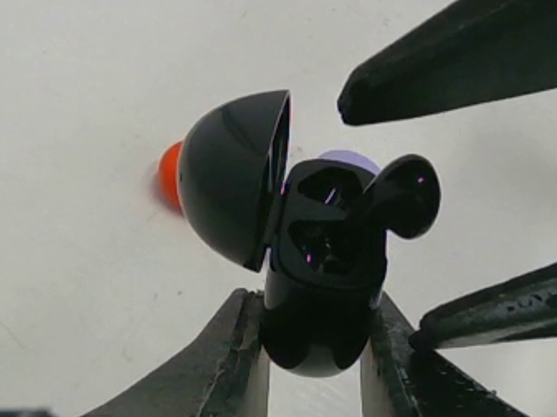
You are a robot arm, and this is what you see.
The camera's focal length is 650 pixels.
- Tell me how far it is between the surface at (306, 76) and the surface at (220, 35). (in millimetres) A rough figure will do.
- 71 millimeters
- Tell me how far it is between the surface at (280, 409) and the surface at (40, 396). (in millimetres) A rough figure will do.
- 101 millimeters
- Tell me how far it is between the surface at (171, 275) and the surface at (98, 313). (in millimetres) A rough figure will do.
- 41 millimeters
- What's the camera depth reading for the surface at (171, 275), in millimetres? A rough figure will do.
- 324 millimeters
- how far past the surface at (356, 376) is the surface at (220, 35), depth-wise
(in millimetres) A rough figure will do.
- 175 millimeters
